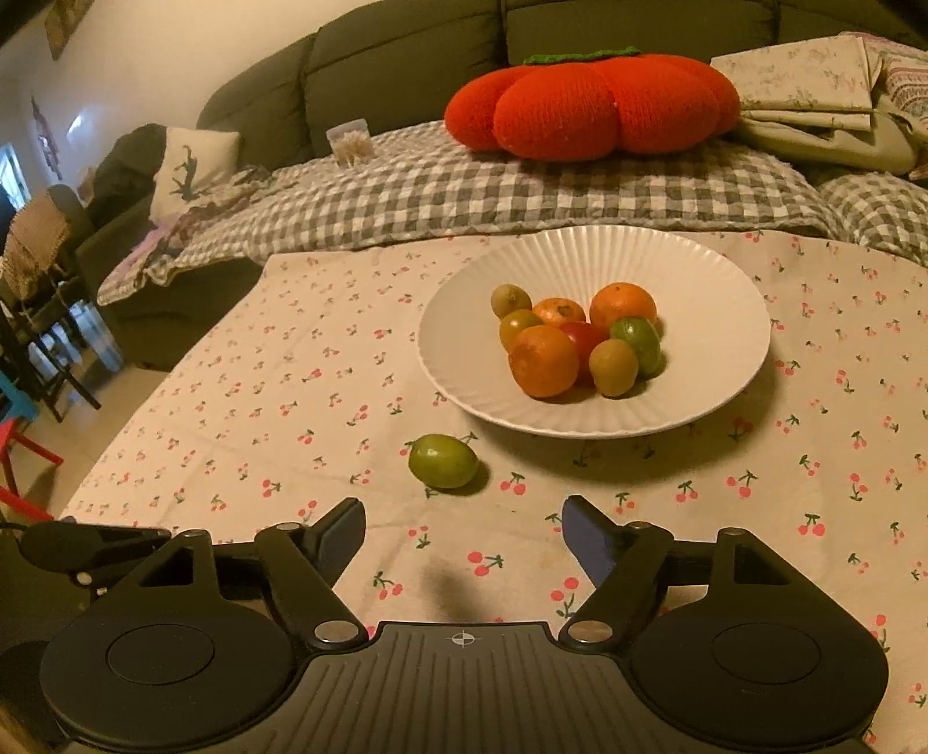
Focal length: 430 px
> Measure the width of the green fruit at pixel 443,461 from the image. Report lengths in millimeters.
38 millimeters
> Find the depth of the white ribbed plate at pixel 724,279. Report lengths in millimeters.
235 millimeters
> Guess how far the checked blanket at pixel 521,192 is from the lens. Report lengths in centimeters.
40.3 centimeters
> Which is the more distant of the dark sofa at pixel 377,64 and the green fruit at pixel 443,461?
the dark sofa
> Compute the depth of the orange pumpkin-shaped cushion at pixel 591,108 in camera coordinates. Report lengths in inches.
12.8 inches
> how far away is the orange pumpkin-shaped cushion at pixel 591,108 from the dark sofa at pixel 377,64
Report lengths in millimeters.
807 millimeters
